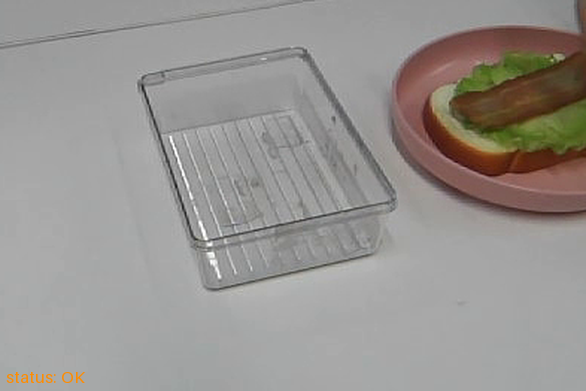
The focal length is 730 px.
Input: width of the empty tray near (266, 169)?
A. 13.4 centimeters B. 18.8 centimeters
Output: A
